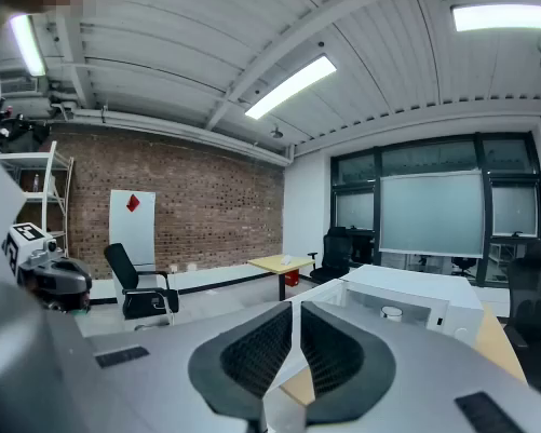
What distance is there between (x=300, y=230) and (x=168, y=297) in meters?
2.843

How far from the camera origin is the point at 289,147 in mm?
3664

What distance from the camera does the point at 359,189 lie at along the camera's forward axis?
2898 millimetres

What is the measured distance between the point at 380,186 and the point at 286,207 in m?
2.198

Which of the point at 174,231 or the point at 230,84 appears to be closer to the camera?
the point at 230,84

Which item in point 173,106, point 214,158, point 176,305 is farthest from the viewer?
point 214,158

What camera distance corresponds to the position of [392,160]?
2452mm

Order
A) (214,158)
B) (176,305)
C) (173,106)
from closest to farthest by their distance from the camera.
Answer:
(176,305) → (173,106) → (214,158)

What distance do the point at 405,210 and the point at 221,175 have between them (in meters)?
3.428

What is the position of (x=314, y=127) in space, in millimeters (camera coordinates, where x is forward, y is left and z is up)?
(2832, -808, 1714)

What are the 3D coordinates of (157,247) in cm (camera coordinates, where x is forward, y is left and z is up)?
(240.9, 184.2, -48.9)

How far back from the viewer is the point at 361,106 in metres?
1.996

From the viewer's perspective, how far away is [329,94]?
1.896 meters

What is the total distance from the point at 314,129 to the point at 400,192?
1996 millimetres

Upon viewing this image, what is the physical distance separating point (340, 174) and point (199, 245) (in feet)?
10.512

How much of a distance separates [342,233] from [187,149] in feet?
10.285

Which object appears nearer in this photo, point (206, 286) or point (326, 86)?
point (326, 86)

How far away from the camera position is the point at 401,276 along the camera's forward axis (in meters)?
0.500

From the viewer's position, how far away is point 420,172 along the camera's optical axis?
2051 mm

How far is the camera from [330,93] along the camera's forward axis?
186.8 cm

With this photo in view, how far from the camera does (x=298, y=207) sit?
370.2 centimetres

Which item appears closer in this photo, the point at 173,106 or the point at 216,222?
the point at 173,106

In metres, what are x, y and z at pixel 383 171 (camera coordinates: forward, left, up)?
(2.585, -2.126, 0.886)
